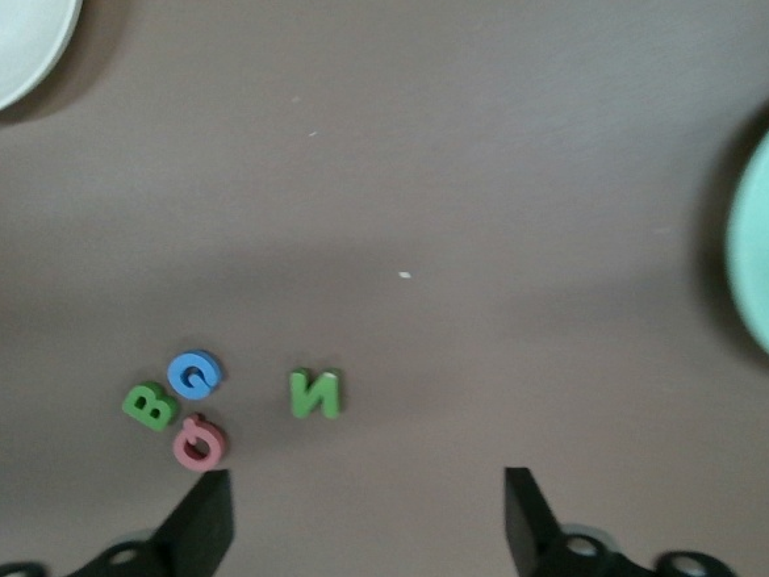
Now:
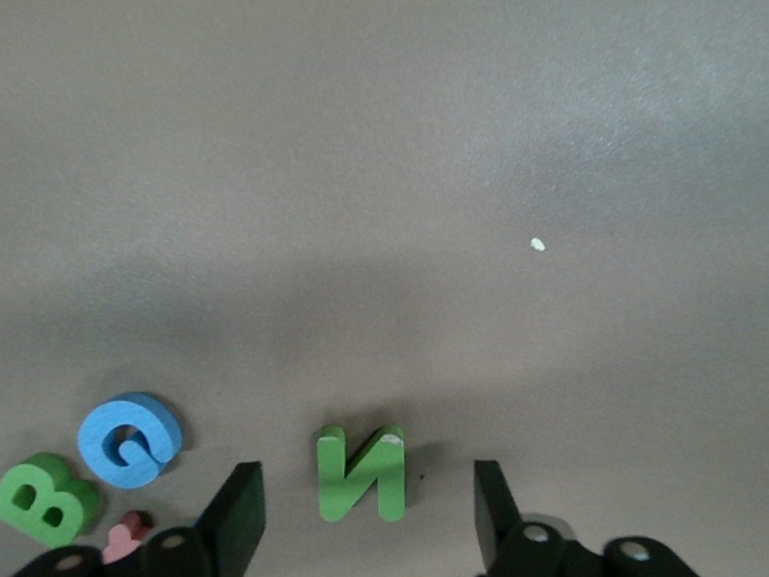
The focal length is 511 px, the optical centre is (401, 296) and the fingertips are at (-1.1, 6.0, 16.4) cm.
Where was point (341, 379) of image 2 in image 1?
[303, 343]
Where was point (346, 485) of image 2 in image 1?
[306, 399]
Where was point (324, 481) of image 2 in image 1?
[294, 397]
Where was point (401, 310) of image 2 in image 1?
[334, 308]
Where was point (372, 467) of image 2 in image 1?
[320, 391]
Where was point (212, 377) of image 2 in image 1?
[236, 342]
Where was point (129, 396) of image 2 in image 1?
[194, 351]
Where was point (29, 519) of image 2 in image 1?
[143, 414]
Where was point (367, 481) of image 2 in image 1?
[317, 398]
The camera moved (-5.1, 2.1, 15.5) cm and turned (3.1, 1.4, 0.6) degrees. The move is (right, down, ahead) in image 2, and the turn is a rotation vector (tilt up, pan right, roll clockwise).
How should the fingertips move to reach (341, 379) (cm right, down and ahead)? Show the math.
Match in image 1: (303, 343)
Lens distortion: small
Corrected for the turn = (303, 343) rotated by (-3.1, -1.4, -0.6) degrees = (290, 372)
Disparity in x = 290 - 341 = -51 px
Pixels from centre = 290 - 401 = -111 px
Depth = (focal length * move right - pixels from centre * move ahead) / disparity = (511 * (-5.1) - (-111) * 15.5) / (-51) = (-2606.1 - (-1720.5)) / (-51) = -885.6 / (-51) = 17.4 cm
Right of the camera = (x - centre x) * depth / focal length = (341 - 401) * 17.4 / 511 = -2.0 cm
Down from the camera = (y - centre y) * depth / focal length = (379 - 296) * 17.4 / 511 = 2.8 cm
From the fingertips = (right, down, depth) - fingertips = (-2.0, 2.8, 17.4) - (-1.1, 6.0, 16.4) = (-0.9, -3.2, 1.0) cm
Between the fingers? no
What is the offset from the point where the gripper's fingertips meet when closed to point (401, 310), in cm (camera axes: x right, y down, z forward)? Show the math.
Match in image 1: (334, 308)
Lens distortion: small
Corrected for the turn = (334, 308) rotated by (-3.1, -1.4, -0.6) degrees = (321, 337)
Disparity in x = 321 - 401 = -80 px
Pixels from centre = 321 - 401 = -80 px
Depth = (focal length * move right - pixels from centre * move ahead) / disparity = (511 * (-5.1) - (-80) * 15.5) / (-80) = (-2606.1 - (-1240)) / (-80) = -1366.1 / (-80) = 17.1 cm
Right of the camera = (x - centre x) * depth / focal length = (401 - 401) * 17.1 / 511 = 0.0 cm
Down from the camera = (y - centre y) * depth / focal length = (310 - 296) * 17.1 / 511 = 0.5 cm
From the fingertips = (right, down, depth) - fingertips = (0.0, 0.5, 17.1) - (-1.1, 6.0, 16.4) = (1.1, -5.5, 0.7) cm
Between the fingers? no
